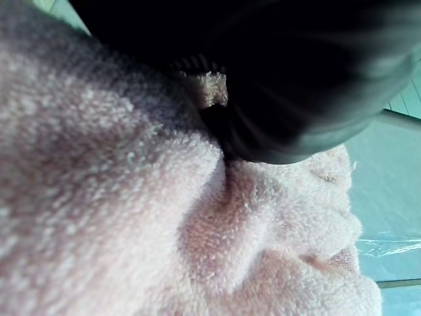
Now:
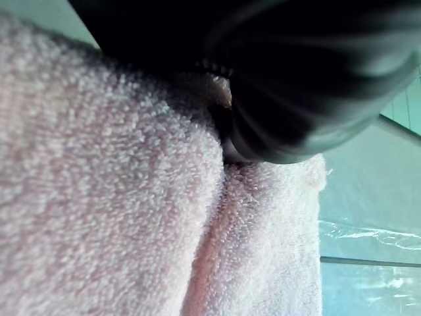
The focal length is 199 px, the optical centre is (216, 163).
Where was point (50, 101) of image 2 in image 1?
moved
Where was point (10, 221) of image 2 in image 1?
out of view
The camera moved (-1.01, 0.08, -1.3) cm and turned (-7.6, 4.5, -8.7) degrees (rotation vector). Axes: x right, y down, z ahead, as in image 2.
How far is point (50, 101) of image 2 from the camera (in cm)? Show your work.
Match in image 1: it moved, so can't triangulate
Depth ≈ 6.0 cm
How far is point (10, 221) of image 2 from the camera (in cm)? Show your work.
Match in image 1: out of view, so can't triangulate
Depth ≈ 5.3 cm
